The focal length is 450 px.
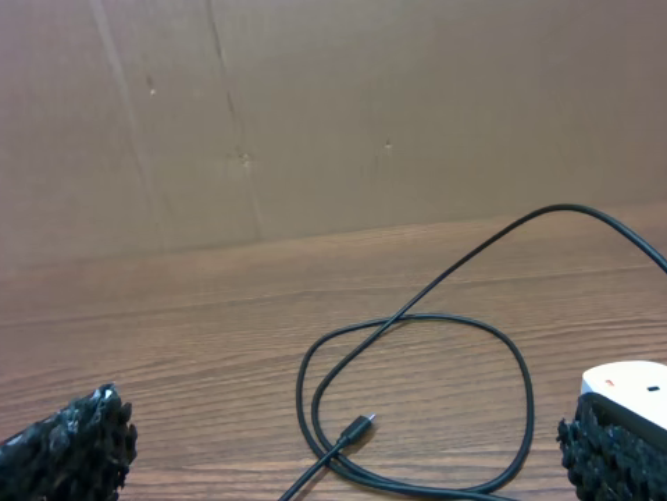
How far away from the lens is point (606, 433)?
0.262 ft

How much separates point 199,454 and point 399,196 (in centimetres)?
41.0

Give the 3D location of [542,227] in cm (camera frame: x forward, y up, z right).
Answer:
(56.0, 2.9, 26.7)

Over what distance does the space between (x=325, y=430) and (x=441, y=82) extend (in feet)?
1.41

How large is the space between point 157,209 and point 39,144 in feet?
0.57

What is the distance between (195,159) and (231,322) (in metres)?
0.26

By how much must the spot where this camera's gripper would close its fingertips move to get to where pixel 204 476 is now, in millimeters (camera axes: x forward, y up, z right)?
(215, -119, -92)

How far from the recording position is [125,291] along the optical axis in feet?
1.92

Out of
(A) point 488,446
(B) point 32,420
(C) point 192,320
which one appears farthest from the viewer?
(C) point 192,320

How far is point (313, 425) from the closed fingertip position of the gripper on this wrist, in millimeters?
255

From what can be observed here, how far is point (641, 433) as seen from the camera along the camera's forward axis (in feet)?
0.23

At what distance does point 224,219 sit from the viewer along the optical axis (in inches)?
25.67

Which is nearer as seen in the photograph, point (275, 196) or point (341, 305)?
point (341, 305)

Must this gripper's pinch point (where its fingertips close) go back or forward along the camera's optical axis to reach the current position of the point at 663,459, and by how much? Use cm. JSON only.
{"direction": "back", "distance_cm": 2.9}

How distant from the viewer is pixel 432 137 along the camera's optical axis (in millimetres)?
581

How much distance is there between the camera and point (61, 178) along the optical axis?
2.121 feet

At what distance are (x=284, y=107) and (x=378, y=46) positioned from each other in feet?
0.46

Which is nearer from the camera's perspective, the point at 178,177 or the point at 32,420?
the point at 32,420

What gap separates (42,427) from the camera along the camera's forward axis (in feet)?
0.25

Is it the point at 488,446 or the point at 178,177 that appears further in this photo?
the point at 178,177

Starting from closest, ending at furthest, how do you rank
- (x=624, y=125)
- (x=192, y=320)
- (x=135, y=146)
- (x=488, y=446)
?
(x=488, y=446)
(x=192, y=320)
(x=624, y=125)
(x=135, y=146)

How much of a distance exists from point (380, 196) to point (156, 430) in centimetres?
39.5

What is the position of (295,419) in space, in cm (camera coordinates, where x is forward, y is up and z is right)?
(34.3, -12.8, -2.8)

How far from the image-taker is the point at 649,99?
539 millimetres

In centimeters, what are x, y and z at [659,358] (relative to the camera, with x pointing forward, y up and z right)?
(33.7, -8.4, 25.4)

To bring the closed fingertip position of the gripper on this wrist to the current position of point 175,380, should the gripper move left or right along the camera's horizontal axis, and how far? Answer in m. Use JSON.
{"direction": "left", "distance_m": 0.144}

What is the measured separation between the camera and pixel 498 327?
1.313 ft
